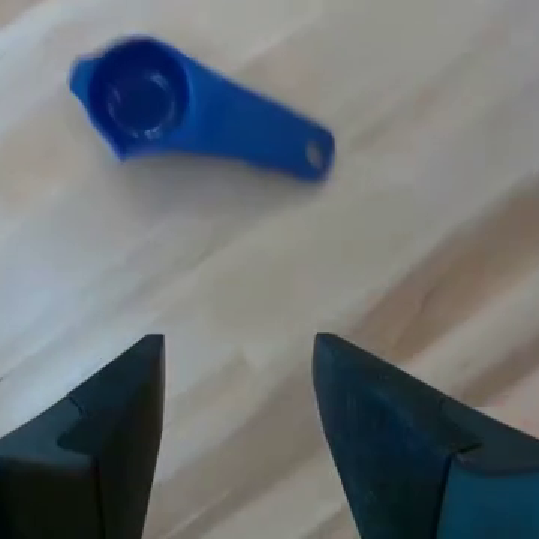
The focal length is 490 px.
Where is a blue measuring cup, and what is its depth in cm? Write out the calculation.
Position in the image: (196, 116)
Opposite edges: (70, 91), (311, 119)
Apparent span = √((311 - 70)² + (119 - 91)²) = 243 px
Actual span ≈ 12.0 cm
Distance from the camera = focal length · actual span / apparent span = 490 · 12.0 / 243 = 24.2 cm
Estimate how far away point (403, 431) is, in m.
0.069
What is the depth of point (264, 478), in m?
0.259
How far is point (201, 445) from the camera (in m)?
0.258
